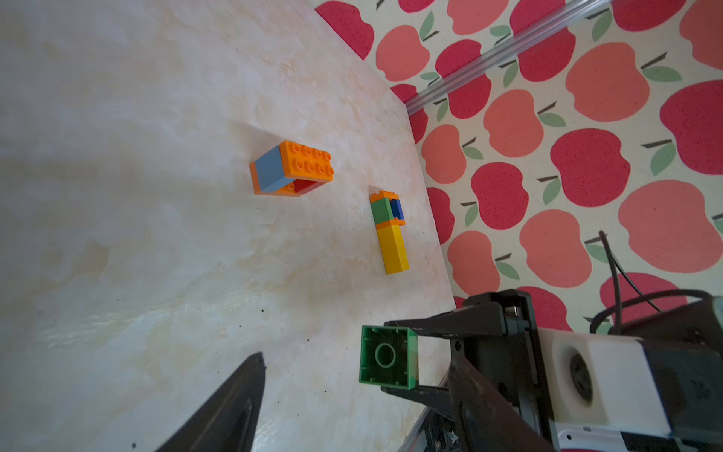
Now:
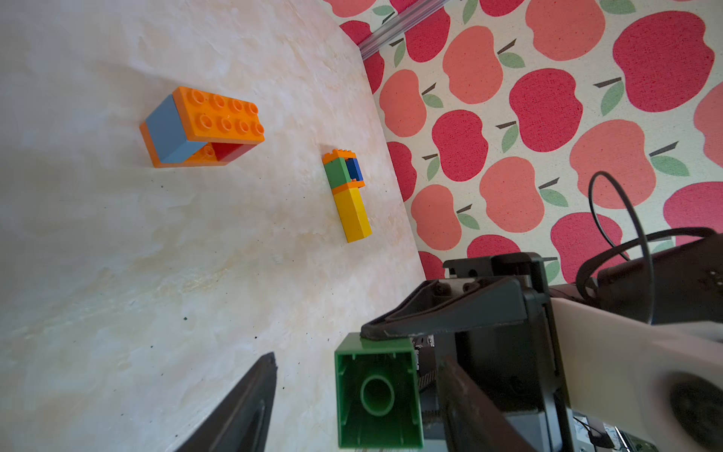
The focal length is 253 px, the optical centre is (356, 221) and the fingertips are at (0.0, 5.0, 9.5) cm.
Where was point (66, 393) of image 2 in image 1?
[190, 345]
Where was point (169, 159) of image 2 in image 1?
[267, 189]
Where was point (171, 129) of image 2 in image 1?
[273, 168]
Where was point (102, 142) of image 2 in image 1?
[228, 175]
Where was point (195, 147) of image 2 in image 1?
[287, 182]
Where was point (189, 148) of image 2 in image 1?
[283, 182]
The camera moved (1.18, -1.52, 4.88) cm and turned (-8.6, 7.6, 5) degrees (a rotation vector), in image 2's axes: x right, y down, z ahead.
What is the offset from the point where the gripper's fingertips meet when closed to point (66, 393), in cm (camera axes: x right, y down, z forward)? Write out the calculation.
Same point in image 1: (190, 345)
Lens distortion: small
Corrected for the turn = (190, 345) rotated by (8.6, -7.6, -5) degrees = (162, 326)
Disparity in x = 162 - 66 = 96 px
Pixels from centre = 162 - 356 = -194 px
Depth = (focal length × move right - pixels from centre × move ahead) / disparity = (253 × 1.18 - (-194) × 4.88) / 96 = (298.54 - (-946.72)) / 96 = 1245.26 / 96 = 13.0 cm
Right of the camera ≈ -14.9 cm
Down from the camera ≈ 8.3 cm
From the fingertips = (right, down, depth) - fingertips = (-14.9, 8.3, 13.0) - (0.0, 5.0, 9.5) = (-14.9, 3.3, 3.5) cm
If I closed now, would that point be between the fingertips? no
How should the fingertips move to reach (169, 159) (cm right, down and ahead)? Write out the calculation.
Same point in image 1: (267, 189)
Lens distortion: small
Corrected for the turn = (267, 189) rotated by (8.6, -7.6, -5) degrees = (219, 156)
Disparity in x = 219 - 169 = 50 px
Pixels from centre = 219 - 356 = -137 px
Depth = (focal length × move right - pixels from centre × move ahead) / disparity = (253 × 1.18 - (-137) × 4.88) / 50 = (298.54 - (-668.56)) / 50 = 967.1 / 50 = 19.3 cm
Right of the camera ≈ -14.2 cm
Down from the camera ≈ -4.4 cm
From the fingertips = (right, down, depth) - fingertips = (-14.2, -4.4, 19.3) - (0.0, 5.0, 9.5) = (-14.2, -9.4, 9.8) cm
If I closed now, would that point be between the fingertips? no
